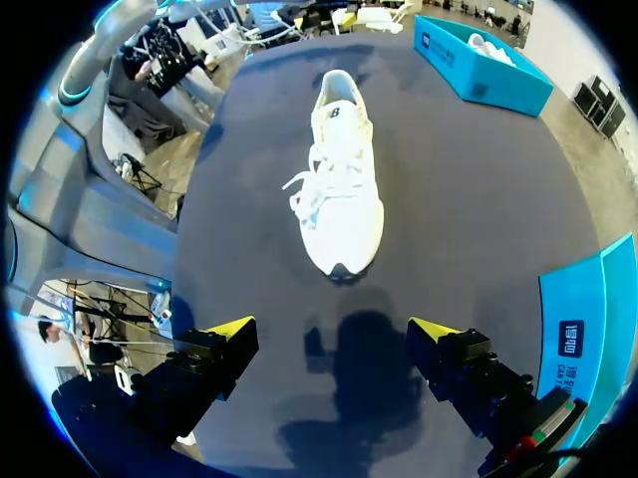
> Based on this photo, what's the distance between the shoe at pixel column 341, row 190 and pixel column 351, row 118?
My estimate is 12.1 centimetres.
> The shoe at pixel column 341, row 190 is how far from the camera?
22.0 centimetres, roughly.
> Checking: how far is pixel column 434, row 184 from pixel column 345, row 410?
I get 34.8 centimetres.
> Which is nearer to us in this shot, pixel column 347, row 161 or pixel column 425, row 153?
Pixel column 347, row 161 sits closer.
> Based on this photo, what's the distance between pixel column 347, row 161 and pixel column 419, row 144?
Best guess: 17.0 centimetres.
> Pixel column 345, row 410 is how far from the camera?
The depth is 21.4 centimetres.
